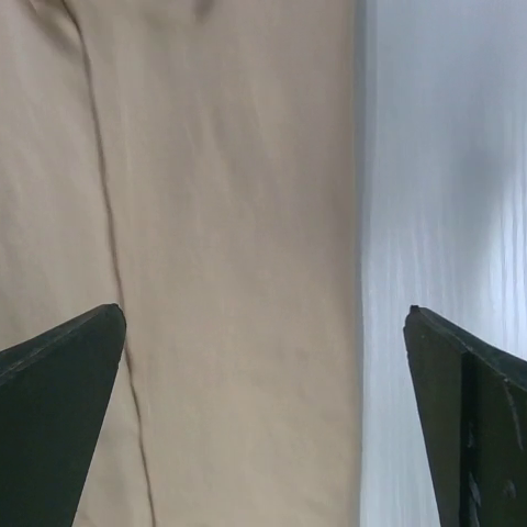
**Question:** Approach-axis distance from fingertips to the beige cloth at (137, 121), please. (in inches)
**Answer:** 5.0in

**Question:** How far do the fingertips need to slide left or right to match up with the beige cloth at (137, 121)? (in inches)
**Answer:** left 2.6in

